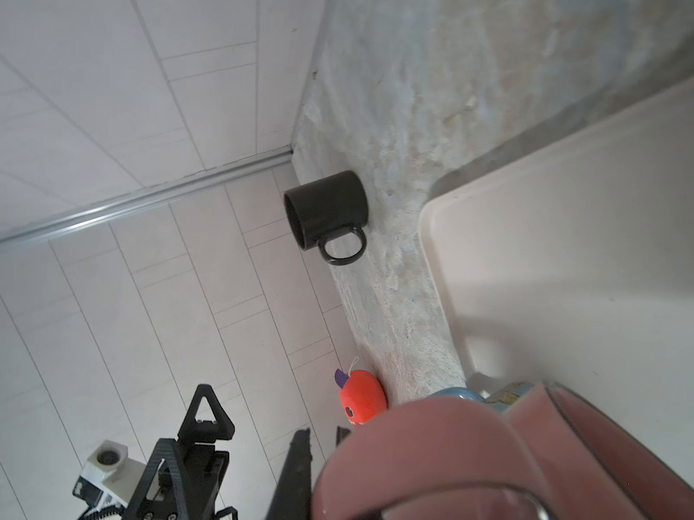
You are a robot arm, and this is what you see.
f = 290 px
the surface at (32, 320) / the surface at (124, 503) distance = 56 centimeters.
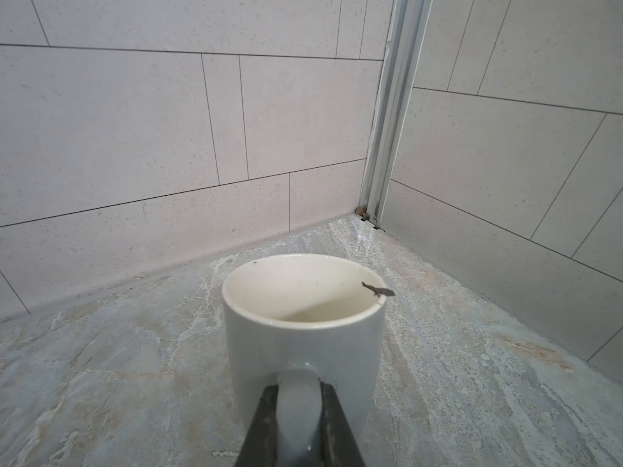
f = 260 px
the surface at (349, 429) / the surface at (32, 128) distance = 30 centimeters.
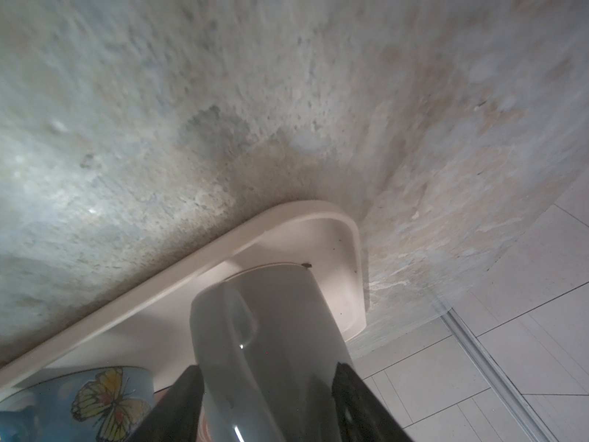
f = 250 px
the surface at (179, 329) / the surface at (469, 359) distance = 78 centimeters.
